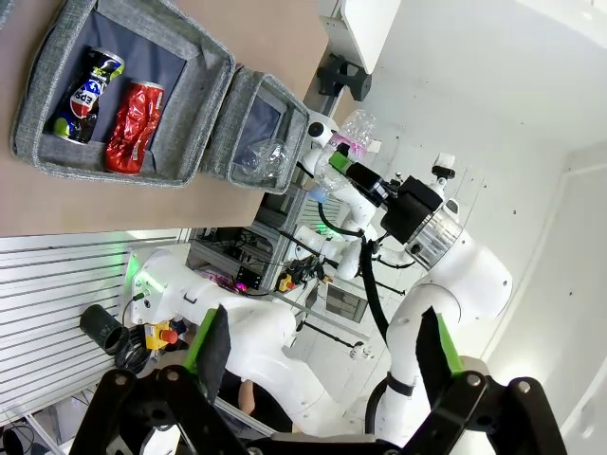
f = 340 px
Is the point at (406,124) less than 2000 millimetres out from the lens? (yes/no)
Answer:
No
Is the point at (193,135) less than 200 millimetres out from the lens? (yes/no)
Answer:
No
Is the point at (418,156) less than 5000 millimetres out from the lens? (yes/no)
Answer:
Yes
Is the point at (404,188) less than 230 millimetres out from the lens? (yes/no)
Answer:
No
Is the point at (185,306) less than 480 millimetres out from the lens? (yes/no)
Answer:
No
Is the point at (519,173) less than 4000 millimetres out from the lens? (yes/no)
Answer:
Yes
